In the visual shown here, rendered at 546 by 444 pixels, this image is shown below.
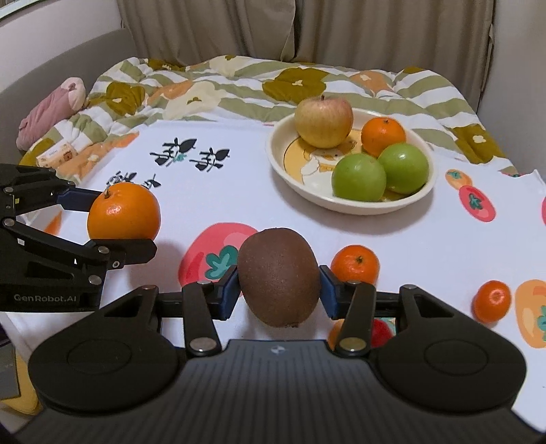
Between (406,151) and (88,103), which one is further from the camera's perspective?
(88,103)

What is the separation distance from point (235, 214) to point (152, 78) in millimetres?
1221

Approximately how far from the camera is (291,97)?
0.852 metres

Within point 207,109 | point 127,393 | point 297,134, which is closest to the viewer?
point 127,393

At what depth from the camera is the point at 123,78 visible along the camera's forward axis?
1001mm

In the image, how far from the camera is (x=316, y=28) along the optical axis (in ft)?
3.359

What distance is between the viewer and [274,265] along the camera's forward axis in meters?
0.123

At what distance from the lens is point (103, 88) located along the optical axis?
93.8 centimetres

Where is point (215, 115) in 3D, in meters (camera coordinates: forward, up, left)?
(0.792, 0.313, 0.201)

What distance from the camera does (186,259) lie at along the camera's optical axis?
0.221 metres

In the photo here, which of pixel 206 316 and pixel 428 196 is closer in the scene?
pixel 206 316

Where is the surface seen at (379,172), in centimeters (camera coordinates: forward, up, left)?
(21.5, 3.4, -9.3)

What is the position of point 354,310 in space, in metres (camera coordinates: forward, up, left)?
(0.075, -0.033, -0.025)

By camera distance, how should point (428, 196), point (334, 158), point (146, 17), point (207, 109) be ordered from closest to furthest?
point (428, 196) → point (334, 158) → point (207, 109) → point (146, 17)

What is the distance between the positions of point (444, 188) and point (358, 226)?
143 millimetres

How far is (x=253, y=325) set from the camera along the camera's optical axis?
0.581ft

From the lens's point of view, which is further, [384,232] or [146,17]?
[146,17]

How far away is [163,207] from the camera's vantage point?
26.7cm

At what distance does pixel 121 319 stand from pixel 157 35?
175.7 cm

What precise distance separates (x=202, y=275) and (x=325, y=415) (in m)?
0.189

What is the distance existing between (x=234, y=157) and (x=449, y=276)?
283 mm

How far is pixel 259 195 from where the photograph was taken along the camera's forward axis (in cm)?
27.2

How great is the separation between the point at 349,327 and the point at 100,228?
0.163 meters
